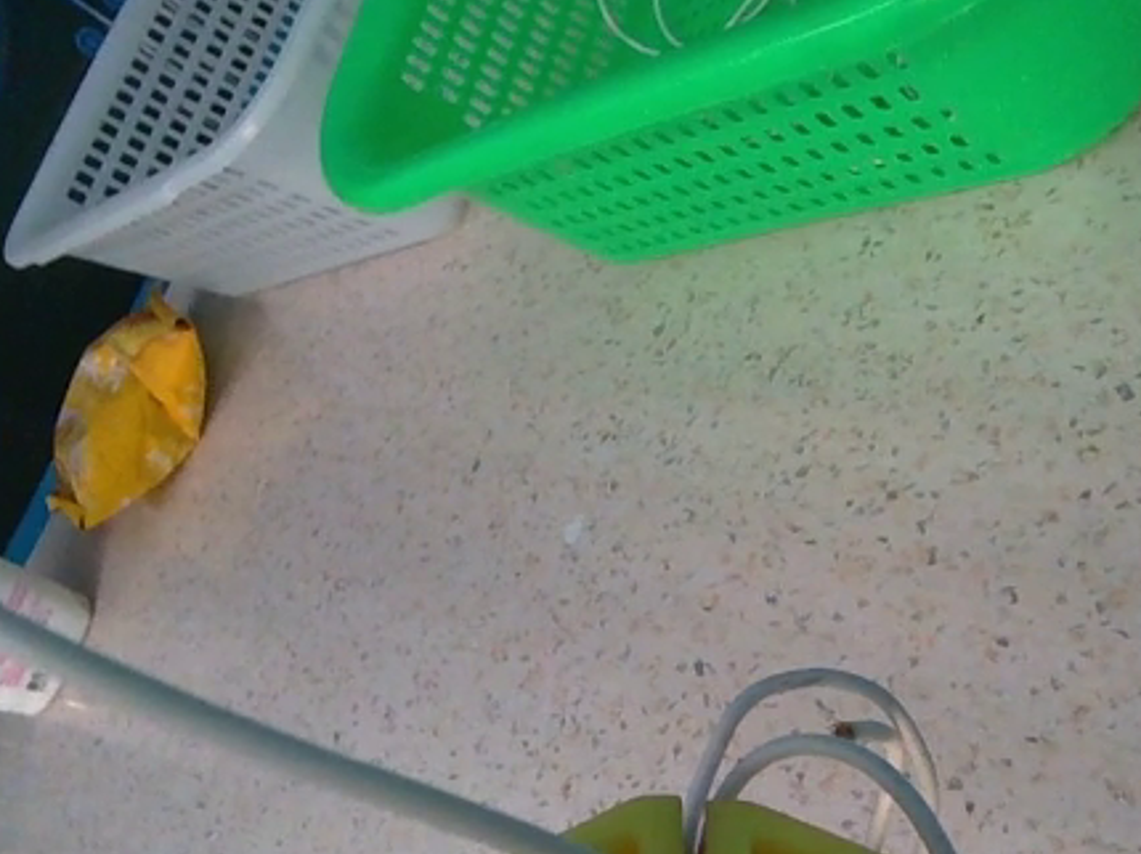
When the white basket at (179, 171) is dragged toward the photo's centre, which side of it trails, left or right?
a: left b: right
a: left
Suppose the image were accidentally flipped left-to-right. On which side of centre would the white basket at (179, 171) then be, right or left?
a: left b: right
b: right
